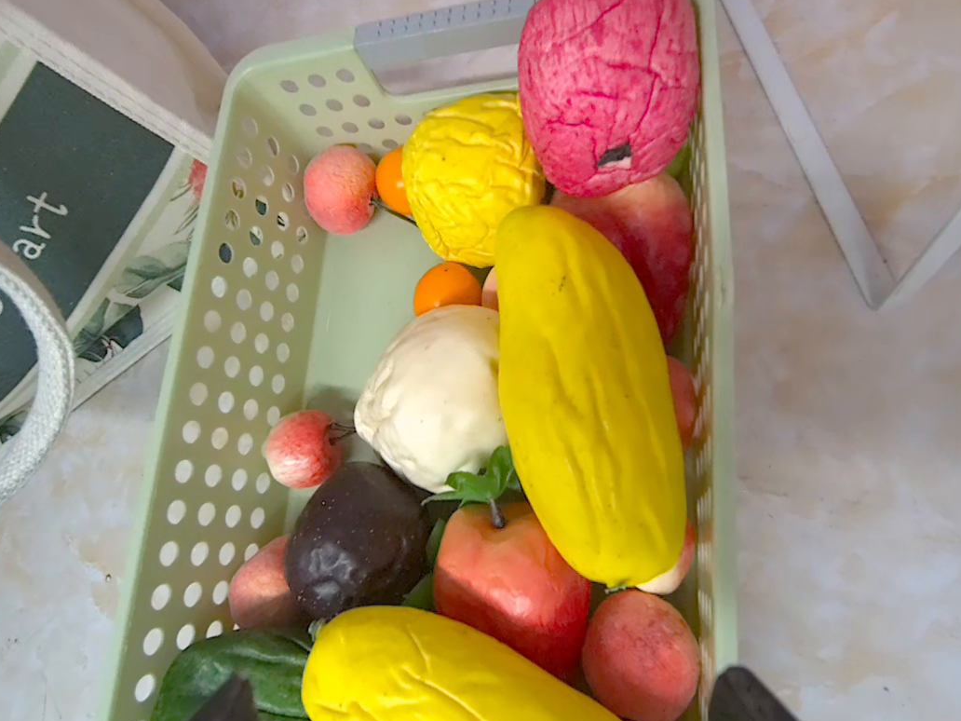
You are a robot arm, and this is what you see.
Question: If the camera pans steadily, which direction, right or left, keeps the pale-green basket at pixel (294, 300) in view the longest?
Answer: left

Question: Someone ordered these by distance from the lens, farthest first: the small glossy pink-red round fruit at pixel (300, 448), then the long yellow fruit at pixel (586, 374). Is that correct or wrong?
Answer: correct

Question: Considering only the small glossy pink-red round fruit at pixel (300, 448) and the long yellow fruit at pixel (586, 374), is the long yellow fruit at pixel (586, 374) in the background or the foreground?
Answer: the foreground

